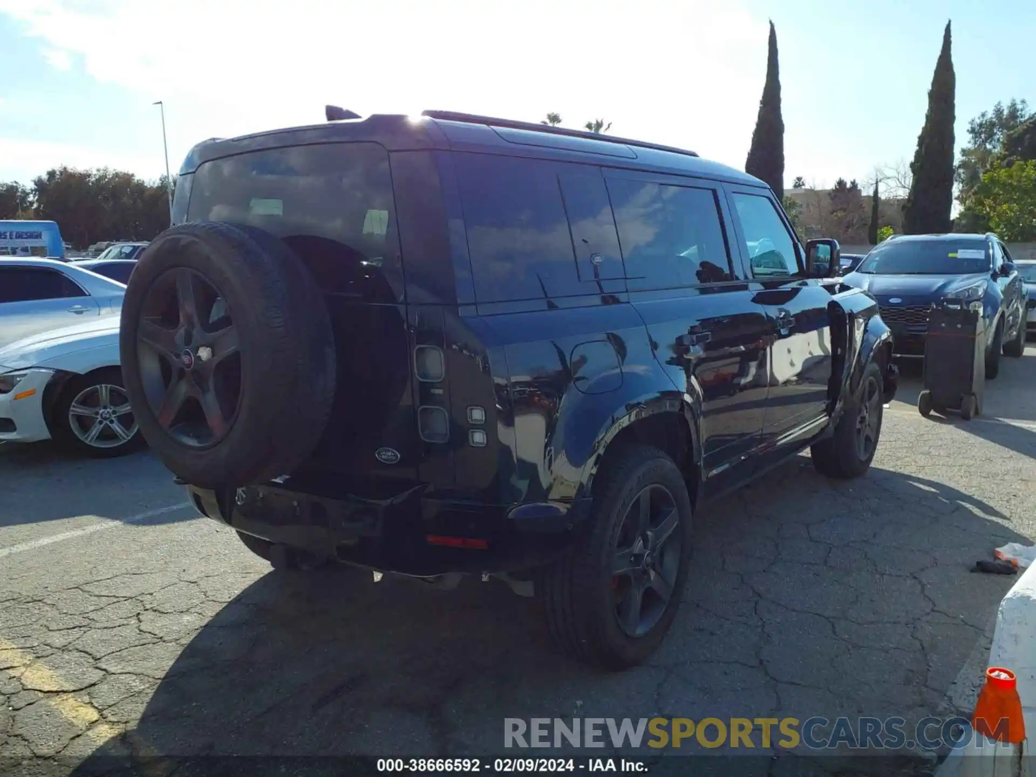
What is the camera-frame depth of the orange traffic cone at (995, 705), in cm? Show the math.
Edge pixels: (998, 667), (998, 742)
Physical size parallel to the image plane ≈ 18.9 cm
Size in the image = 742 − 667 = 75 px
Focal length ≈ 800 px
Depth = focal length × physical size ÷ size in the image = 800 × 18.9 ÷ 75 = 201.6 cm
